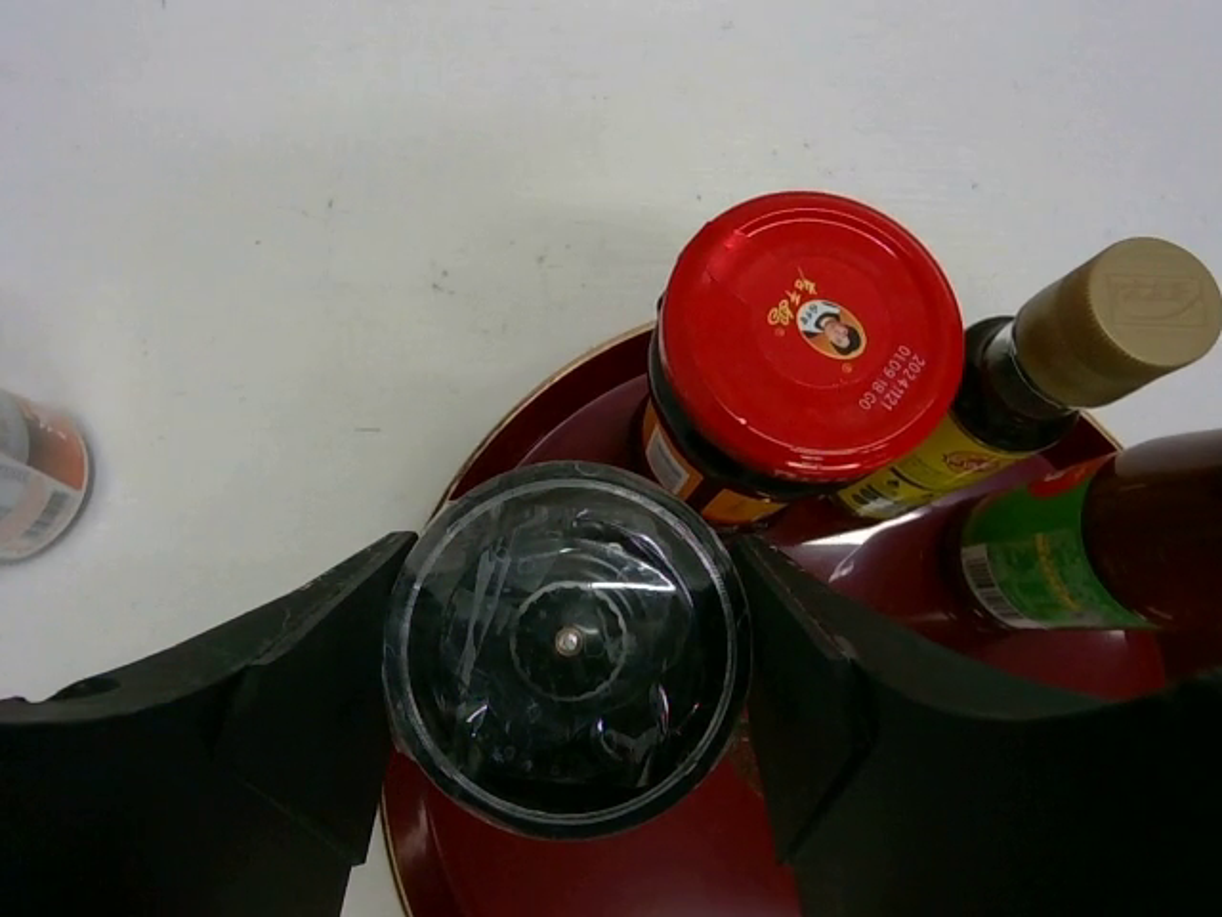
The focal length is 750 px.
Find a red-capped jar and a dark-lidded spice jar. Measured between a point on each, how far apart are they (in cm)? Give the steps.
Red-capped jar: pixel (810, 331), depth ~ 15.9 cm
Dark-lidded spice jar: pixel (564, 648), depth ~ 12.4 cm
Gap across the image ~ 7.8 cm
Depth gap = 15.9 - 12.4 = 3.5 cm
Straight-line distance = sqrt(gap across the image**2 + depth gap**2) = sqrt(7.8**2 + 3.5**2) = 8.5 cm
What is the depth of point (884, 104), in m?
0.33
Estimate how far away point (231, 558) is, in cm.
27.9
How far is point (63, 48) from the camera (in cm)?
32.2
